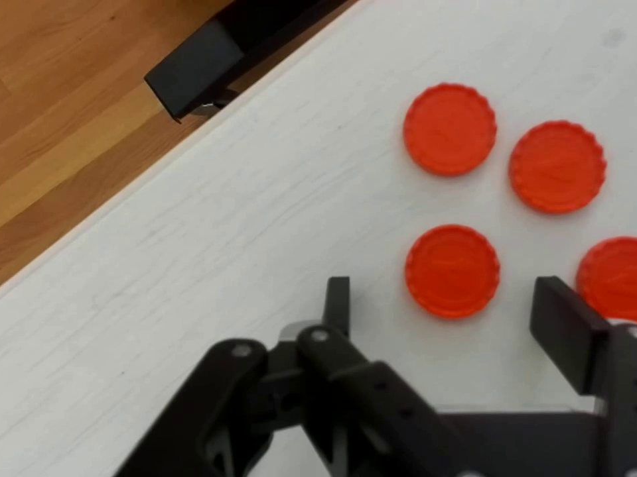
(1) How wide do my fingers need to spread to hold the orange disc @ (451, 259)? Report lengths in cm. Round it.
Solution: Roughly 3 centimeters
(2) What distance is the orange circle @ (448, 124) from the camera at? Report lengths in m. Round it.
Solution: Roughly 0.17 meters
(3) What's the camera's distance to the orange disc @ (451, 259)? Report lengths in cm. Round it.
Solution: Roughly 16 centimeters
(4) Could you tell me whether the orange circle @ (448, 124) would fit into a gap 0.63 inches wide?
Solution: No
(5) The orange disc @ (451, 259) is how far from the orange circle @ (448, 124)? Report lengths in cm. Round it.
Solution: Roughly 5 centimeters
